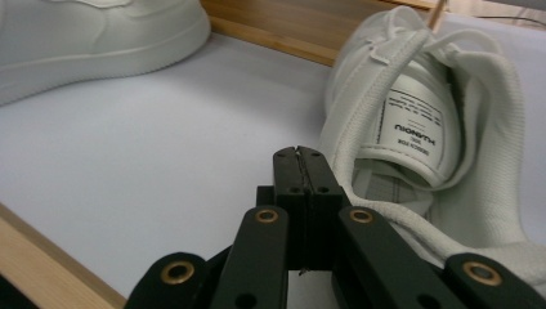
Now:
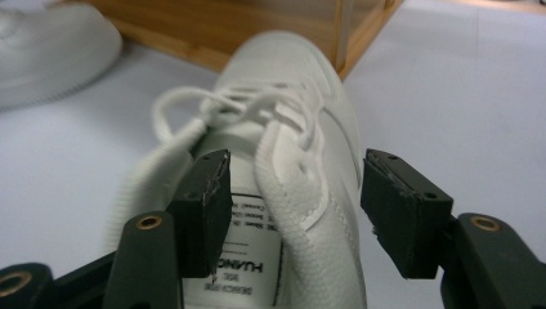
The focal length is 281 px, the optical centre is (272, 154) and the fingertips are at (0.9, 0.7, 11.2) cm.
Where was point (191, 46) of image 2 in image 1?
[275, 35]
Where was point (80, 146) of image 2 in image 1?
[195, 111]
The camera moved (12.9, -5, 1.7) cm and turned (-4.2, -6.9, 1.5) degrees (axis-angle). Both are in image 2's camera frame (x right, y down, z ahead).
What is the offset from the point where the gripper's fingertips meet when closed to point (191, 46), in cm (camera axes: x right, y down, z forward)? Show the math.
In image 1: (275, 35)
Lens distortion: small
Corrected for the turn = (275, 35) rotated by (4.2, 6.9, -1.5) degrees = (306, 8)
Parallax in x = 306 - 191 = 115 px
Pixels from centre = 306 - 272 = 34 px
Depth = (focal length · move right - pixels from centre · move ahead) / parallax = (281 · 12.9 - 34 · 1.7) / 115 = (3624.9 - 57.8) / 115 = 3567.1 / 115 = 31.0 cm
Right of the camera = (x - centre x) · depth / focal length = (191 - 272) · 31.0 / 281 = -8.9 cm
Down from the camera = (y - centre y) · depth / focal length = (46 - 154) · 31.0 / 281 = -11.9 cm
Offset = (right, down, depth) - fingertips = (-8.9, -11.9, 31.0) - (0.9, 0.7, 11.2) = (-9.8, -12.6, 19.8) cm
Between the fingers? no
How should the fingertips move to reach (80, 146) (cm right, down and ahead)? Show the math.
In image 1: (195, 111)
Lens distortion: small
Corrected for the turn = (195, 111) rotated by (4.2, 6.9, -1.5) degrees = (228, 93)
Parallax in x = 228 - 80 = 148 px
Pixels from centre = 228 - 272 = -44 px
Depth = (focal length · move right - pixels from centre · move ahead) / parallax = (281 · 12.9 - (-44) · 1.7) / 148 = (3624.9 - (-74.8)) / 148 = 3699.7 / 148 = 25.0 cm
Right of the camera ≈ -17.3 cm
Down from the camera ≈ -0.7 cm
Offset = (right, down, depth) - fingertips = (-17.3, -0.7, 25.0) - (0.9, 0.7, 11.2) = (-18.2, -1.4, 13.8) cm
Between the fingers? no
